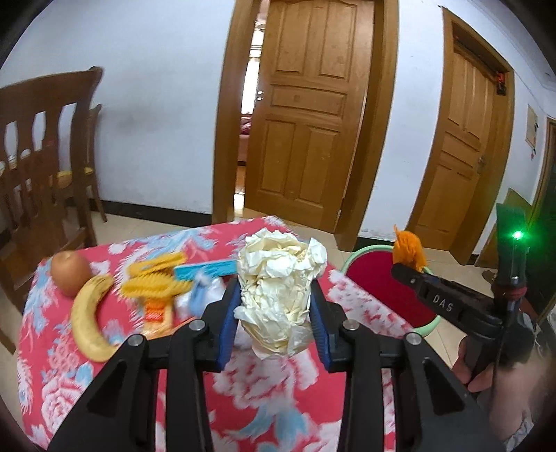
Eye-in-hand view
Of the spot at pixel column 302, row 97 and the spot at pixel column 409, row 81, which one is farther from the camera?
The spot at pixel column 302, row 97 sits farther back.
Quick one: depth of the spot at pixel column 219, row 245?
Around 39.2 cm.
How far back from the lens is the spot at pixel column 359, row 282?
It's about 50.4 cm away.
